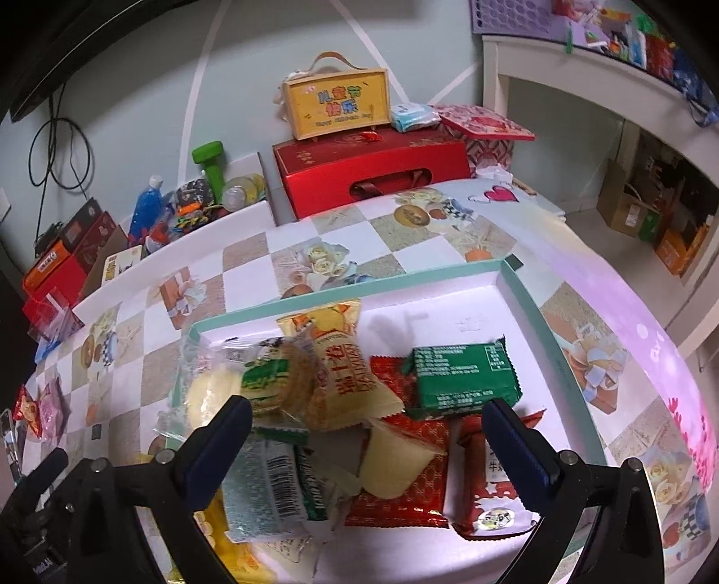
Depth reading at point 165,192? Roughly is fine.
0.48 m
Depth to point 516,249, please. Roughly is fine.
0.24 m
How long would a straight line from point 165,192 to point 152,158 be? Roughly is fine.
0.10 m
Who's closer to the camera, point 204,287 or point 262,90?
point 204,287
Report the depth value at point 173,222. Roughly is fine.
0.44 m
